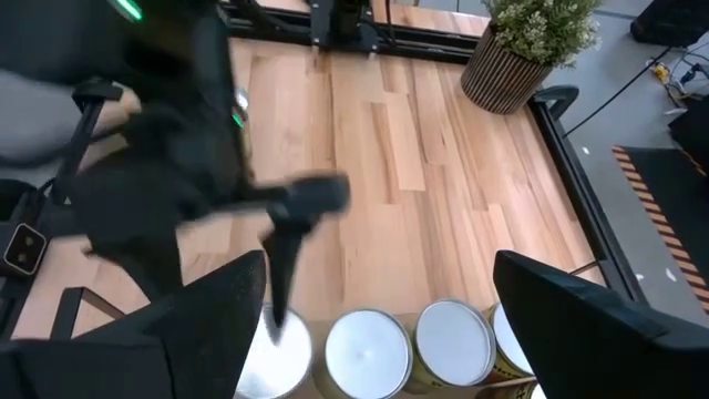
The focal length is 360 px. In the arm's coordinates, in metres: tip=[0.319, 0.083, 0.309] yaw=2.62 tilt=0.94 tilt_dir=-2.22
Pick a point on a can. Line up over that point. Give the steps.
Can: at (362, 365)
Going straight down, the gripper lands at: (322, 360)
Offset right in the picture ~ 0.029 m
Offset up in the picture ~ -0.003 m
Picture right, in the arm's axes = (cos(yaw), sin(yaw)) = (cos(2.62), sin(2.62)) = (-0.867, 0.498)
Picture up, in the arm's axes = (-sin(yaw), cos(yaw)) = (-0.498, -0.867)
Move = offset right * picture right + offset up * picture up = 0.029 * (-0.867, 0.498) + (-0.003) * (-0.498, -0.867) = (-0.024, 0.017) m
Goal = tip + move = (0.319, 0.083) + (-0.024, 0.017) = (0.295, 0.100) m
Distance to move = sqrt((-0.024)**2 + 0.017**2) = 0.029 m
Already lined up (within 0.02 m)? 0.029 >= 0.02, so no
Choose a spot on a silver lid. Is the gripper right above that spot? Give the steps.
Silver lid: at (454, 333)
Going straight down, the gripper lands at: (322, 360)
Offset right in the picture ~ 0.107 m
Offset up in the picture ~ 0.024 m
Picture right, in the arm's axes = (cos(yaw), sin(yaw)) = (cos(2.62), sin(2.62)) = (-0.867, 0.498)
Picture up, in the arm's axes = (-sin(yaw), cos(yaw)) = (-0.498, -0.867)
Move = offset right * picture right + offset up * picture up = 0.107 * (-0.867, 0.498) + 0.024 * (-0.498, -0.867) = (-0.105, 0.032) m
Goal = tip + move = (0.319, 0.083) + (-0.105, 0.032) = (0.214, 0.115) m
Distance to move = sqrt((-0.105)**2 + 0.032**2) = 0.110 m
Lined up (within 0.02 m)? 0.110 >= 0.02, so no
